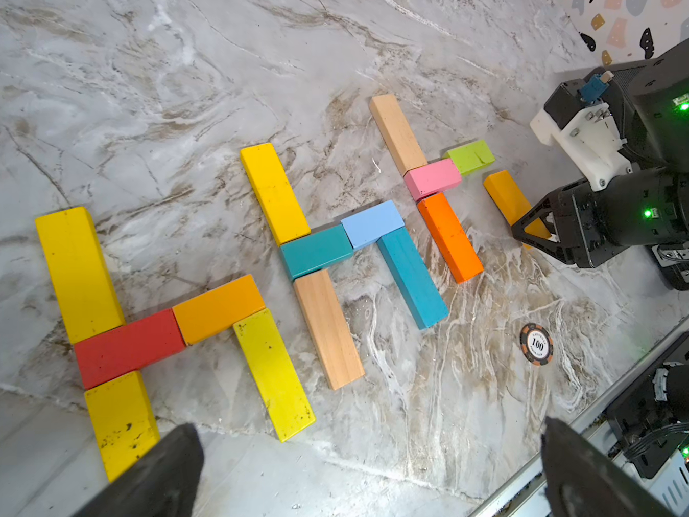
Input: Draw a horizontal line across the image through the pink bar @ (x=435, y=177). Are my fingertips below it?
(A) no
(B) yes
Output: (B)
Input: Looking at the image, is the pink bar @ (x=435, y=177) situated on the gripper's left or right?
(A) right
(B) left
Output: (A)
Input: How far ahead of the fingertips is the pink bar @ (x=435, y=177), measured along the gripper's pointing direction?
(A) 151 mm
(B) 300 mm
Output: (B)
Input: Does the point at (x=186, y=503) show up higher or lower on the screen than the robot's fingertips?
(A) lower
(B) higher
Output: (A)
